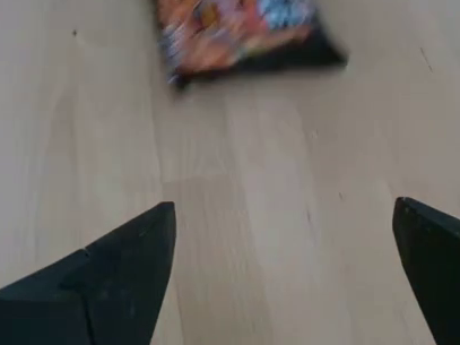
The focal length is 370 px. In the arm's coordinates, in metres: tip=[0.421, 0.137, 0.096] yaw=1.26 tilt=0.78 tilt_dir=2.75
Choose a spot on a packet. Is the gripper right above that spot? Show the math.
Packet: pixel (231, 8)
Going straight down, the gripper lands at: (250, 268)
Gap right in the picture ~ -0.015 m
Gap up in the picture ~ 0.167 m
Picture right, in the arm's axes = (cos(yaw), sin(yaw)) = (cos(1.26), sin(1.26)) = (0.306, 0.952)
Picture up, in the arm's axes = (-sin(yaw), cos(yaw)) = (-0.952, 0.306)
Move = gap right * picture right + gap up * picture up = -0.015 * (0.306, 0.952) + 0.167 * (-0.952, 0.306) = (-0.164, 0.037) m
Goal = tip + move = (0.421, 0.137) + (-0.164, 0.037) = (0.257, 0.174) m
Distance to move = sqrt((-0.164)**2 + 0.037**2) = 0.168 m
Lined up (within 0.02 m)? 0.168 >= 0.02, so no
